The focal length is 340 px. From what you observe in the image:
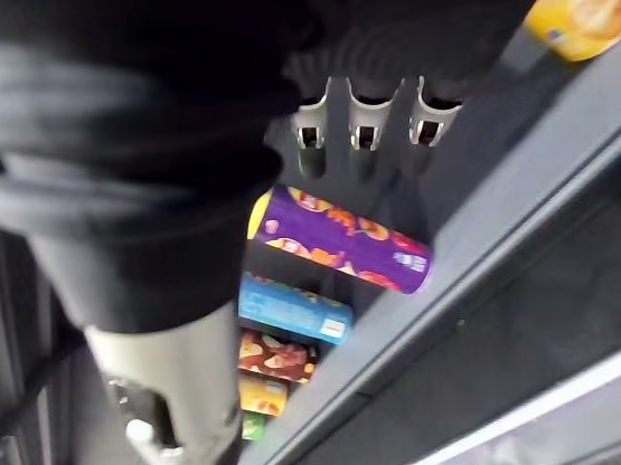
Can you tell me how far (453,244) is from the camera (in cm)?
35.6

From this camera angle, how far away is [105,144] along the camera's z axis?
0.044m

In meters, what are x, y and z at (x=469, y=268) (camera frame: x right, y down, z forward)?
(0.158, 0.036, 0.335)

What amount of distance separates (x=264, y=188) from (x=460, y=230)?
335mm

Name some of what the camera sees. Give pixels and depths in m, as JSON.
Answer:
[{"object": "purple can", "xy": [345, 239], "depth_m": 0.337}]

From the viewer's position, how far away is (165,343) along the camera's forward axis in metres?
0.070

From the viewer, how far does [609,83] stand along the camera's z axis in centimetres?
25.4

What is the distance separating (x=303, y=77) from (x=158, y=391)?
0.084m

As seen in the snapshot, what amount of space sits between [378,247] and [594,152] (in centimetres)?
18.9

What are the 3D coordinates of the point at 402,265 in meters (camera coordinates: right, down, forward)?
(0.098, 0.035, 0.358)

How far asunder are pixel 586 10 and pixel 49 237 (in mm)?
330

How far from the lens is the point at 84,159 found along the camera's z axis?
1.80 inches

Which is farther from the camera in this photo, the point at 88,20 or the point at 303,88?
the point at 303,88

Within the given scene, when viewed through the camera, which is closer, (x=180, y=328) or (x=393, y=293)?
(x=180, y=328)

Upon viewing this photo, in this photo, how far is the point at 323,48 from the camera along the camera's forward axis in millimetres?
65

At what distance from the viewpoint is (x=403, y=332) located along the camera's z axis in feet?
1.279

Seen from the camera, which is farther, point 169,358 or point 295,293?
point 295,293

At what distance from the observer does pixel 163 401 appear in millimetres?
79
